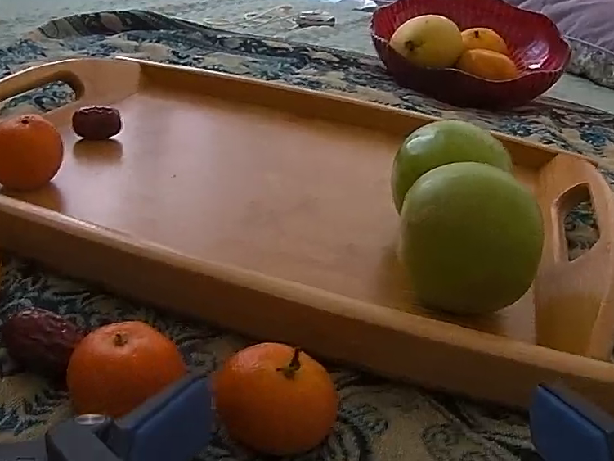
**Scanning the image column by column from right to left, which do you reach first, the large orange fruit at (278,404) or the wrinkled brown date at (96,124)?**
The large orange fruit

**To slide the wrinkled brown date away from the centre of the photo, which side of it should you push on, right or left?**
Right

